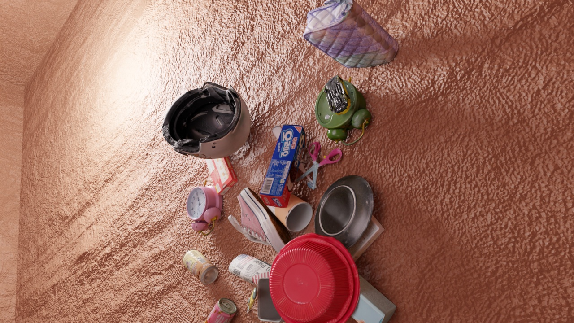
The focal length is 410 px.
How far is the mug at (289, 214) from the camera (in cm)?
100.7
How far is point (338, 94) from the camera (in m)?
0.896
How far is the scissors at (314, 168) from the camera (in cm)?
98.7
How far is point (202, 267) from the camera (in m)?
1.163
